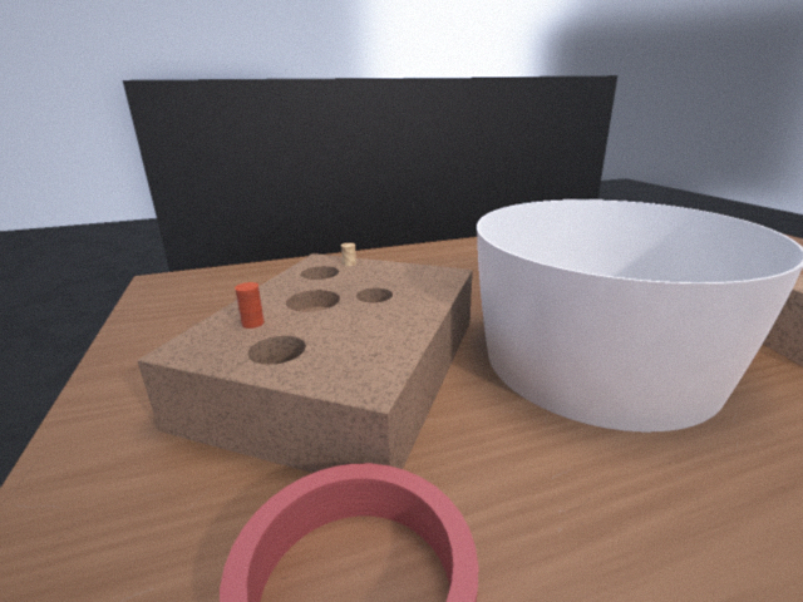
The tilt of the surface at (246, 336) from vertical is 90°.
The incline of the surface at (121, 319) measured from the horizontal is 0°.
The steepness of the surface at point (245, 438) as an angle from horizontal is 90°.
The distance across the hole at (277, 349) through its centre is 3 cm.
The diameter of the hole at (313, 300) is 4 cm.
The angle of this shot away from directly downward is 66°.
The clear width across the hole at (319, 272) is 3 cm.
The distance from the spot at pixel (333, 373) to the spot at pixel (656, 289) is 16 cm.
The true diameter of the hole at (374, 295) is 3 cm.
